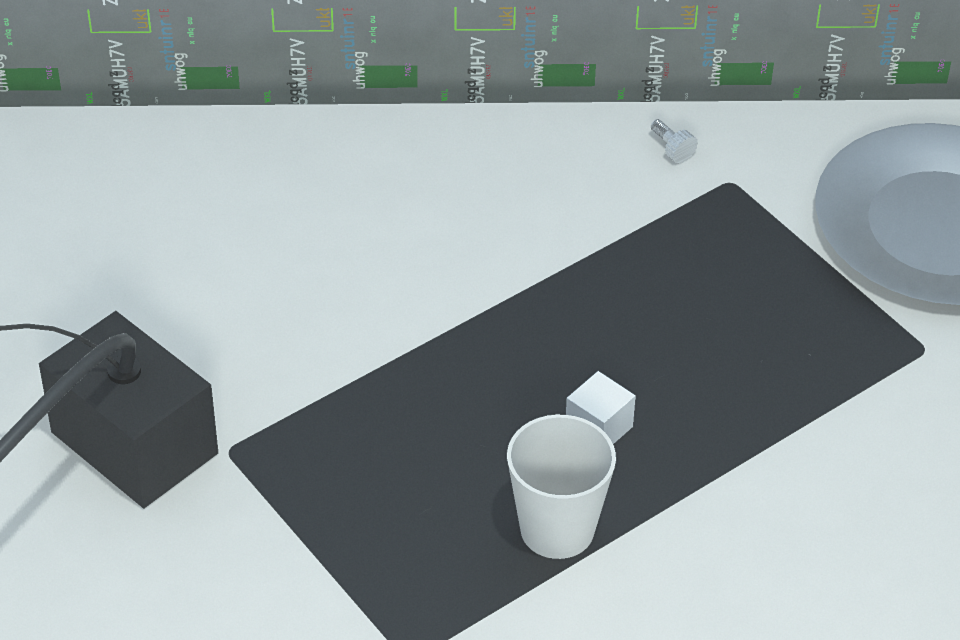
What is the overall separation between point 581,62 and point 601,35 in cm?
3.8

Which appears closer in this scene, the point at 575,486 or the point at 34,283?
the point at 575,486

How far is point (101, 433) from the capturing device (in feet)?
6.128

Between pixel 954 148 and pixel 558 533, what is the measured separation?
0.588m

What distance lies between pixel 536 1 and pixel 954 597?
72.1 centimetres

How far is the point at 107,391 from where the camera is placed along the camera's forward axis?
73.22 inches

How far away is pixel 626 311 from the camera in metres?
2.042

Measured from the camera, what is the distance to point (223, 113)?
86.88 inches

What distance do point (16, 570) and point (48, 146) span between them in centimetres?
47.6

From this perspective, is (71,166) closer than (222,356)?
No

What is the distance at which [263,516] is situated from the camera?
1.889 metres

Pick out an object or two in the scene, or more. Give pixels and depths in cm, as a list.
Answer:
- cup (560, 470): 187.6 cm
- bolt (676, 141): 214.9 cm

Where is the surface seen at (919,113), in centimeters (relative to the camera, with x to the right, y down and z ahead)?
(40.3, -19.0, 221.7)

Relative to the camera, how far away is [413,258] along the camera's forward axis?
2083 mm

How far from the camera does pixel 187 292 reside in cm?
205.3

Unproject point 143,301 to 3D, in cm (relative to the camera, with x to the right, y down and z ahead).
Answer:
(-28.5, -1.6, 204.5)

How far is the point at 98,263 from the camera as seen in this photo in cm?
207.5

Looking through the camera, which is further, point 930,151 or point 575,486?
point 930,151
